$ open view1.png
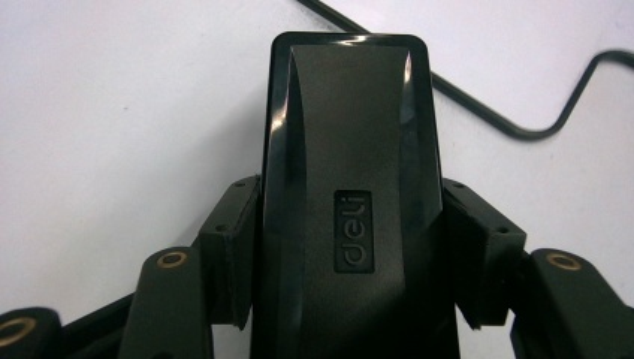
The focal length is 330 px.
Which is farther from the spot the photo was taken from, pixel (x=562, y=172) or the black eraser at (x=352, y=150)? Pixel (x=562, y=172)
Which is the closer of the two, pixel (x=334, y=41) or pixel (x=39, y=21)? Pixel (x=334, y=41)
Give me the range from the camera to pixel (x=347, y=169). Roughly 8.1 cm
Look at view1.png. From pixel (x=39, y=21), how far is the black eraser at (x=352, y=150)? Roughly 18.5 cm
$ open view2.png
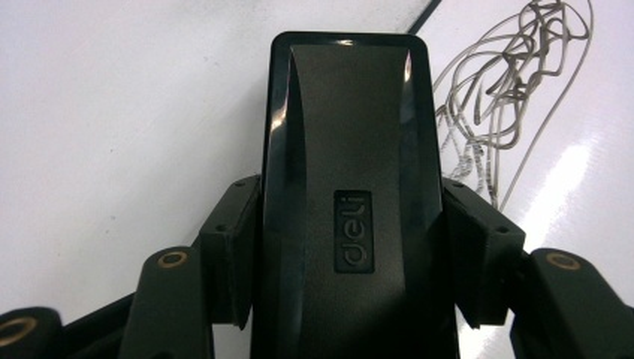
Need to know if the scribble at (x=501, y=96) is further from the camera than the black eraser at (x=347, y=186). Yes
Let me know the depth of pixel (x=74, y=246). Roughly 12.7 cm
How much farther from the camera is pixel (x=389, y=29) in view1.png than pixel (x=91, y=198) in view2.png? 3.7 cm
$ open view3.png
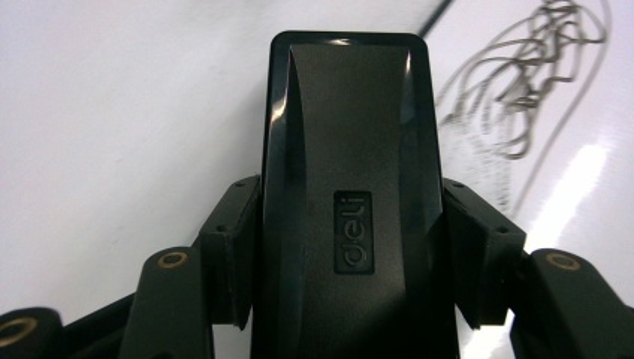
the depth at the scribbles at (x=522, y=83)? Roughly 12.8 cm
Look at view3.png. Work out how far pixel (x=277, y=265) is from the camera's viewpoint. Roughly 7.5 cm
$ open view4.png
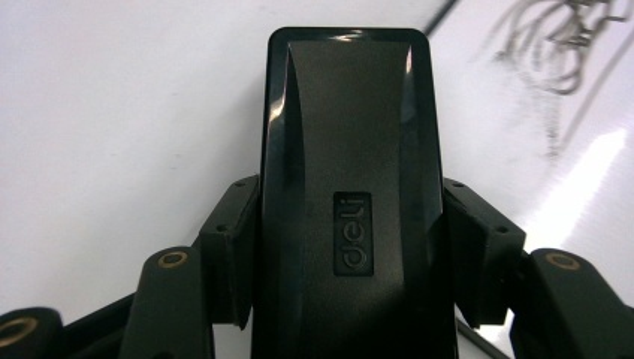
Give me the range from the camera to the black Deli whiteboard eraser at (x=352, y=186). Roughly 8.0 cm
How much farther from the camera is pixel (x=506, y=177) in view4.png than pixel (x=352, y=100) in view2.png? 3.3 cm
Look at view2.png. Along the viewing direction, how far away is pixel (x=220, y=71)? Roughly 14.5 cm
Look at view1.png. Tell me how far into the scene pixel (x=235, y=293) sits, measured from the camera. Roughly 6.8 cm
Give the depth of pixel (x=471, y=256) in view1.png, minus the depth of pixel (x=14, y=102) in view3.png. -8.2 cm
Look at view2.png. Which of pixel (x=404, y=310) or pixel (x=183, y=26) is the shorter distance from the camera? Pixel (x=404, y=310)
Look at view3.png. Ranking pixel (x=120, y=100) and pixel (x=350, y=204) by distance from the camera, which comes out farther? Pixel (x=120, y=100)
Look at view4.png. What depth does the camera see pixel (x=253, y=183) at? Roughly 8.8 cm
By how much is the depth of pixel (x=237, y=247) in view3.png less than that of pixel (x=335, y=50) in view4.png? 2.2 cm
